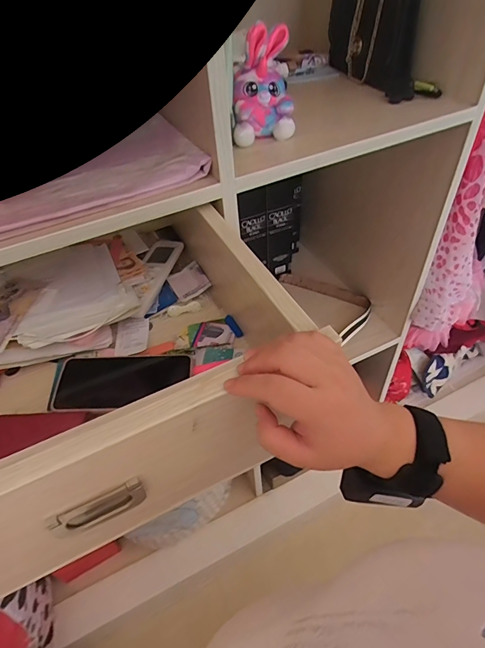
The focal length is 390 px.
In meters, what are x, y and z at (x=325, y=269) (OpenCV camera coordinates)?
(0.244, -0.160, 1.146)

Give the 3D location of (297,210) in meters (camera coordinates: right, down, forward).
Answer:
(0.152, -0.316, 1.087)

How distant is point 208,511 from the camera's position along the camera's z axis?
3.703 feet

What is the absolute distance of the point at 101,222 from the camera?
0.447 metres

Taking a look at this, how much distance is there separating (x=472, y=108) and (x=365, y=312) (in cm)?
53.3

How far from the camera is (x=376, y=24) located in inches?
23.15

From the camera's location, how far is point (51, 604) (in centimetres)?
100.9

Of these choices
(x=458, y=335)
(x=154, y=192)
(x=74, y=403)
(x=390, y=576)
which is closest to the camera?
(x=390, y=576)

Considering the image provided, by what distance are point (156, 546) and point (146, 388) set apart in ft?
2.068

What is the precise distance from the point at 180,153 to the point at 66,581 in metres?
1.142

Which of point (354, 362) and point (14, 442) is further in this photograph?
point (354, 362)

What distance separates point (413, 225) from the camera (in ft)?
2.615

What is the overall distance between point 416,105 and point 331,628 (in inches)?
25.77

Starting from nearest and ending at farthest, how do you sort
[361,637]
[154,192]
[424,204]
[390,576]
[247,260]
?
[361,637], [390,576], [247,260], [154,192], [424,204]

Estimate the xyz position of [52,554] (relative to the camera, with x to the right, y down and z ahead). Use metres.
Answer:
(-0.164, 0.198, 0.337)

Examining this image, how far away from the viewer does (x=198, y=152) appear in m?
0.480

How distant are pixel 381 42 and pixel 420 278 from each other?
43.8cm

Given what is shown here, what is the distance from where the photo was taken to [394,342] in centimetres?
97.3

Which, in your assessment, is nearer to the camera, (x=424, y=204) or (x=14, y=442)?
(x=14, y=442)

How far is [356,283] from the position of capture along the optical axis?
105.3cm

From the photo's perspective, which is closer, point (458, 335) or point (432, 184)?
point (432, 184)

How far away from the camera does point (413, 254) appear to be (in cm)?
81.8
